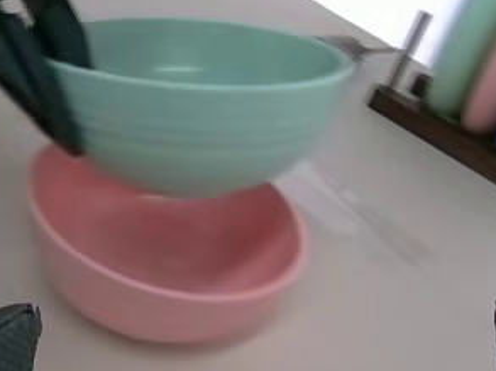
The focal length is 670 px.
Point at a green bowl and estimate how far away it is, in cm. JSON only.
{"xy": [195, 109], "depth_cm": 24.1}
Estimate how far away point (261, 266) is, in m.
0.34
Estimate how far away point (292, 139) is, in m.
0.27
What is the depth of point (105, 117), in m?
0.25
